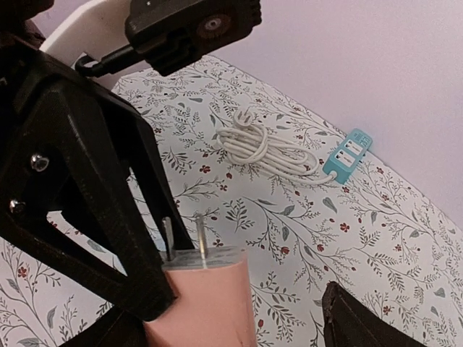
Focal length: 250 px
Would the pink plug adapter need a longer hook than the light blue power strip to pull it in to the camera?
No.

From the camera's view, which side of the gripper, right or left, is opposite the side the light blue power strip is on?
Left.

A gripper heading camera-right to come level with the light blue power strip halts here. Which error is this, stopped short or overshot?
Stopped short.

Suppose scene points in front of the lens get negative z values. Which object's z is the maximum of the two, the light blue power strip or the pink plug adapter?
The pink plug adapter.

Sorting by position in the frame with the lowest in the image listed first, which of the metal prong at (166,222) or the pink plug adapter comes first?
The pink plug adapter.

